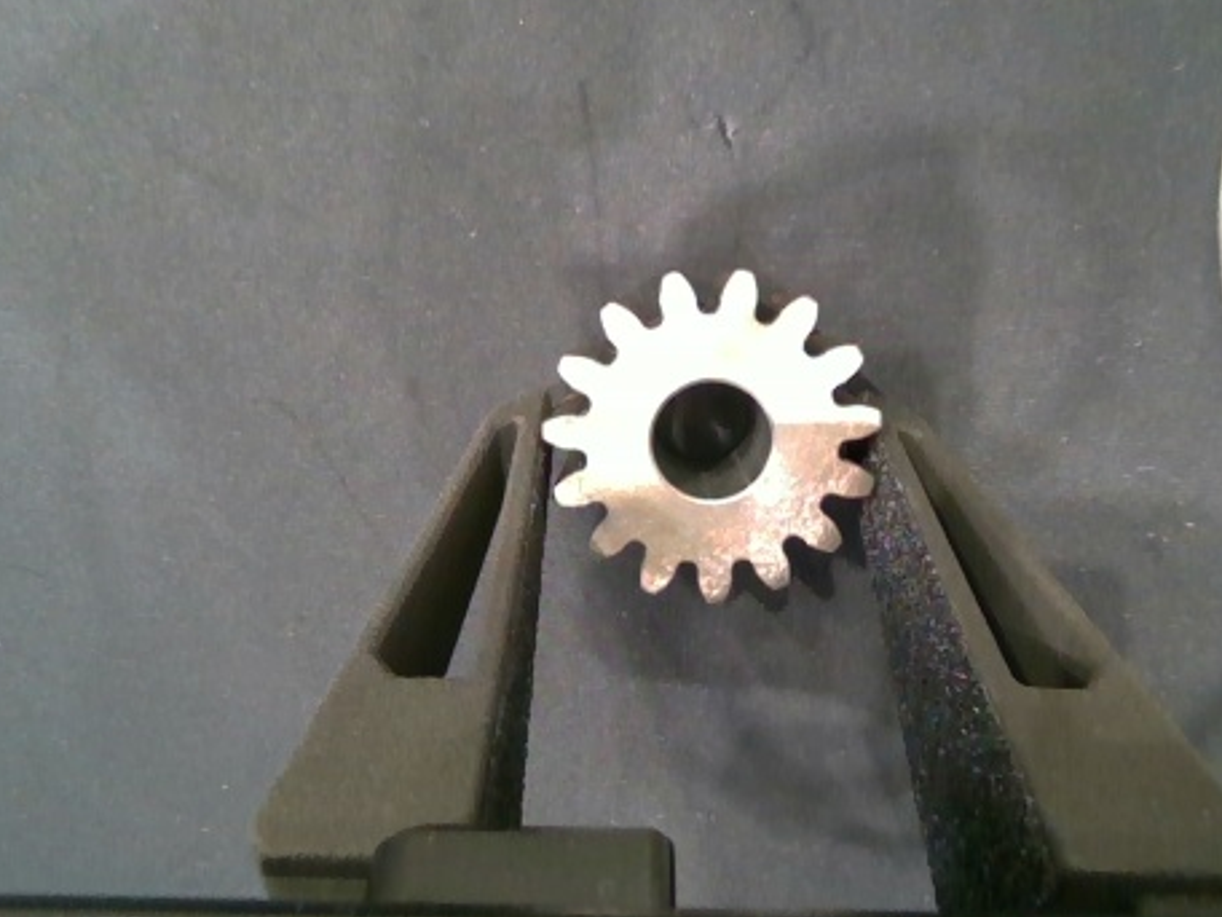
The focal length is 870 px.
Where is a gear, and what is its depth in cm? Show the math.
Position in the image: (714, 433)
Opposite edges: (601, 316), (819, 548)
Span in the image = √((819 − 601)² + (548 − 316)²) = 318 px
Physical span ≈ 4.2 cm
Distance = focal length × physical span / span in the image = 870 × 4.2 / 318 = 11.5 cm
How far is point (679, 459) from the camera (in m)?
0.126
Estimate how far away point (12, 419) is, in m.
0.143
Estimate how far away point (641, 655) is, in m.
0.141
